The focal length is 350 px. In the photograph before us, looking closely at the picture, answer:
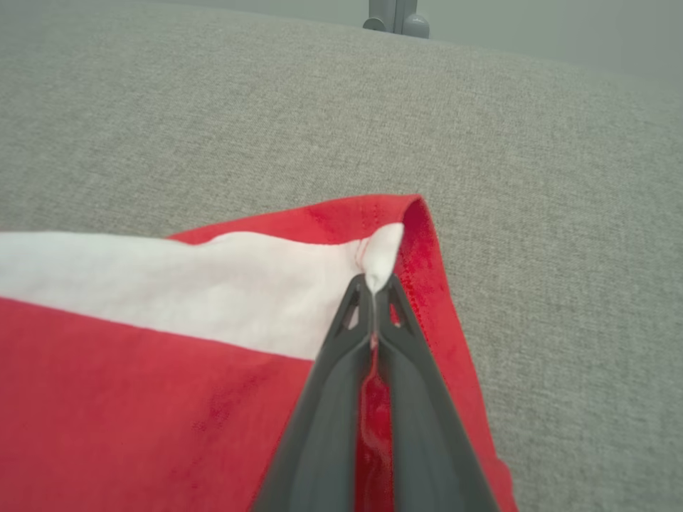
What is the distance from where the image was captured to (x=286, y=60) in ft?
0.691

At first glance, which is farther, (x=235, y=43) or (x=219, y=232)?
(x=235, y=43)

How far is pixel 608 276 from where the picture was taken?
0.415 feet

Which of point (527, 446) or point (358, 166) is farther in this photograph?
point (358, 166)

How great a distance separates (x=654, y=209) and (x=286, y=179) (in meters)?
0.163

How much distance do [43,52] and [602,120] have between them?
337 millimetres

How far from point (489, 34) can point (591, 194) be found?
464mm

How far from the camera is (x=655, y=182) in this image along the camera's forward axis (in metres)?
0.154

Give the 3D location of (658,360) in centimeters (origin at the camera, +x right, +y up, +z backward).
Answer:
(10.7, -3.5, -11.0)

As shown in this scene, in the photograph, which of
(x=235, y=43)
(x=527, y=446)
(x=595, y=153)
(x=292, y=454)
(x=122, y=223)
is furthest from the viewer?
(x=235, y=43)

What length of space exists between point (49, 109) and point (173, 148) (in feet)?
0.272

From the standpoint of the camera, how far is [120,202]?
149mm

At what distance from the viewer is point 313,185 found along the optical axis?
0.495 ft

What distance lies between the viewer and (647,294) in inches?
4.83

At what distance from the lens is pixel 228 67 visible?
205 mm

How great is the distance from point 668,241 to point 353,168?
136mm

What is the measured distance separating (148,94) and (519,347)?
214mm

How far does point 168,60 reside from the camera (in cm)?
21.1

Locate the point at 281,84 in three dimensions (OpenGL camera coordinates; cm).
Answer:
(-3.3, 9.5, -19.5)

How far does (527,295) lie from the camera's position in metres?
0.123

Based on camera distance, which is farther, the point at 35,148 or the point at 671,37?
the point at 671,37

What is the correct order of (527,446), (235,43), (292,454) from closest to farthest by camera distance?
(292,454)
(527,446)
(235,43)

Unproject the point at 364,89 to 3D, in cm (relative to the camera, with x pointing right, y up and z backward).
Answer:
(1.3, 9.2, -19.2)
